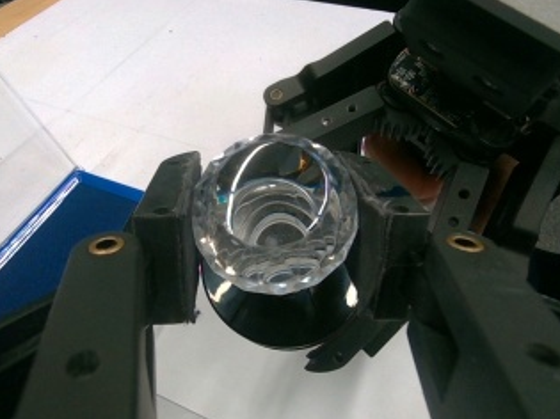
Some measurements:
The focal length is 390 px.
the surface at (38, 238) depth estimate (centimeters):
21
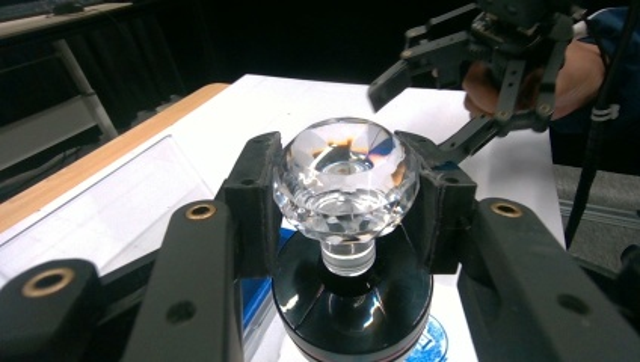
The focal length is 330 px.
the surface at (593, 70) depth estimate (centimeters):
25
